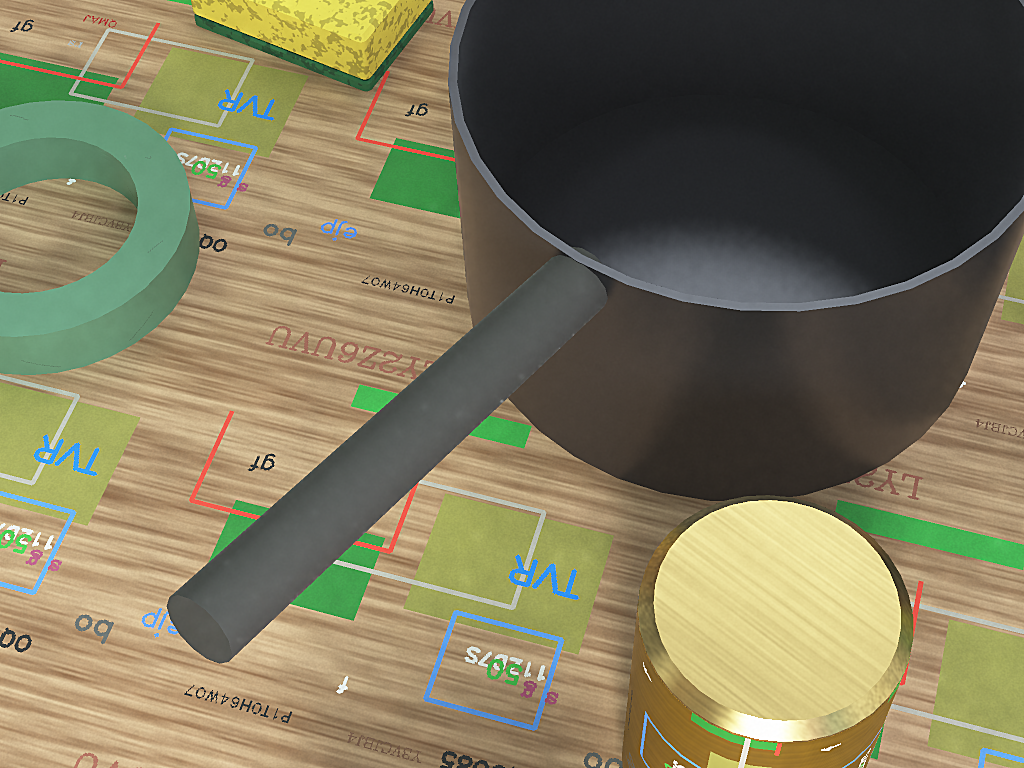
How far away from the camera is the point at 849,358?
0.552m

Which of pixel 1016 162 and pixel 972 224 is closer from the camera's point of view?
pixel 1016 162

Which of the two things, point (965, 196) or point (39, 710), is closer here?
point (39, 710)

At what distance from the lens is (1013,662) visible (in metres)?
0.586

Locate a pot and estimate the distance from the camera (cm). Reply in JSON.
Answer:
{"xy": [699, 204], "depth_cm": 69.3}

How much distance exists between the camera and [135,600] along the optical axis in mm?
602

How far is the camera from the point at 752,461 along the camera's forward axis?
0.599 metres

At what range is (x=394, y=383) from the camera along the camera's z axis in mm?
651

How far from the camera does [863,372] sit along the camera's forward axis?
563 mm

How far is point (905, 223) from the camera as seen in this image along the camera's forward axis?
27.04 inches

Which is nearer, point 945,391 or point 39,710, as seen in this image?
point 39,710

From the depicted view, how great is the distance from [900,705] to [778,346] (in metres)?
0.130

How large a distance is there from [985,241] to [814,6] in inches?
6.85

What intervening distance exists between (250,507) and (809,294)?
8.75 inches

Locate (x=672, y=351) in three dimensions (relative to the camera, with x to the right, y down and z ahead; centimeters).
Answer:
(5.0, -1.0, 55.1)

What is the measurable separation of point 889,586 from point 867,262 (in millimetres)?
224

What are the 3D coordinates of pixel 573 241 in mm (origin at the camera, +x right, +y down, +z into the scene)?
(24, -55, 683)

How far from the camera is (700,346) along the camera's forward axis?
545 mm
